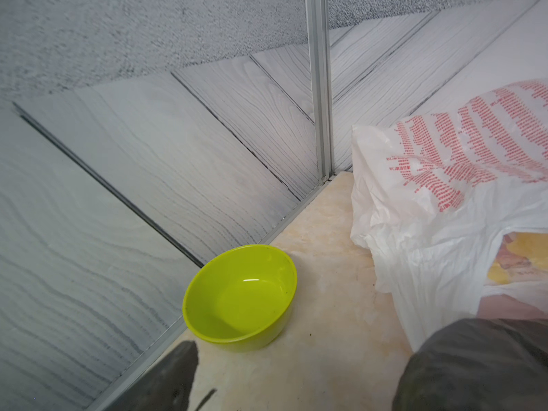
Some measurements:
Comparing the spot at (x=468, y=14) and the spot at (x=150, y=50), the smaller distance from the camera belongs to the spot at (x=150, y=50).
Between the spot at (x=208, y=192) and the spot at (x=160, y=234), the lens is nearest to the spot at (x=160, y=234).
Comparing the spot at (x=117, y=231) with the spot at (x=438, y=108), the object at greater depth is the spot at (x=438, y=108).
